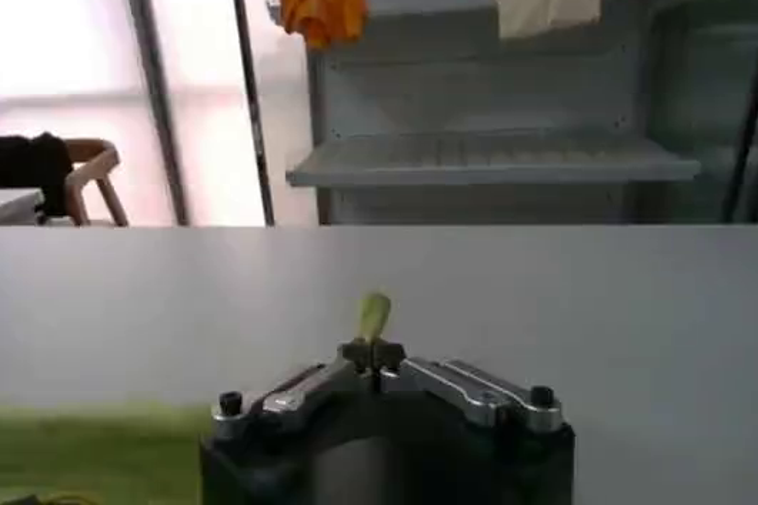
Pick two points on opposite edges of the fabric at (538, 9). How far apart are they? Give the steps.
Physical span ≈ 18.9 cm
Opposite edges: (498, 9), (600, 9)
Span in pixels = 600 - 498 = 102 px
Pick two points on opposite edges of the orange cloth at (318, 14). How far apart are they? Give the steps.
Physical span ≈ 18.0 cm
Opposite edges: (281, 14), (364, 14)
Span in pixels = 364 - 281 = 83 px
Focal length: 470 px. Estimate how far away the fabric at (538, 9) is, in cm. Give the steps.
Distance from the camera = focal length * physical span / span in pixels = 470 * 18.9 / 102 = 87.1 cm
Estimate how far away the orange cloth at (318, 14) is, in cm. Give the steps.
Distance from the camera = focal length * physical span / span in pixels = 470 * 18.0 / 83 = 101.9 cm
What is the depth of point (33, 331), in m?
0.400
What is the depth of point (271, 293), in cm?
43.6
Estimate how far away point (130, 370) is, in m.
0.339
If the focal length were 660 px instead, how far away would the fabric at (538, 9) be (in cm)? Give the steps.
Distance from the camera = focal length * physical span / span in pixels = 660 * 18.9 / 102 = 122.3 cm
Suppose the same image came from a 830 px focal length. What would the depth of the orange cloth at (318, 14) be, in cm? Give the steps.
Distance from the camera = focal length * physical span / span in pixels = 830 * 18.0 / 83 = 180.0 cm
